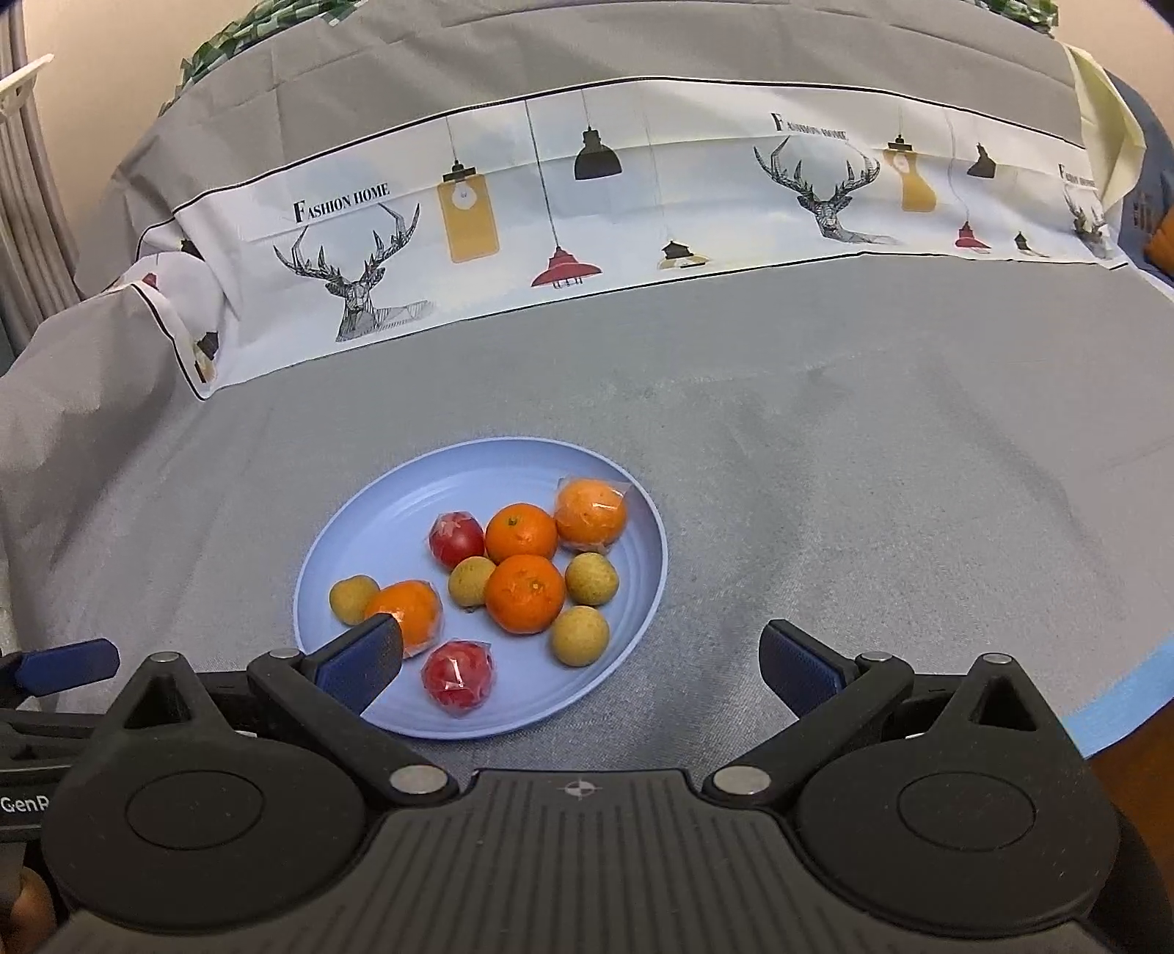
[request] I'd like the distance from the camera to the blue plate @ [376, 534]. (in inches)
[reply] Approximately 12.7 inches
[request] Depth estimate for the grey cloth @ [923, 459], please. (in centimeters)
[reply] Approximately 31.0 centimeters
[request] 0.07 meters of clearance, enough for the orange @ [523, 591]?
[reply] Yes
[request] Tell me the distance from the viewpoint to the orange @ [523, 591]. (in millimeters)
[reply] Approximately 250 millimeters
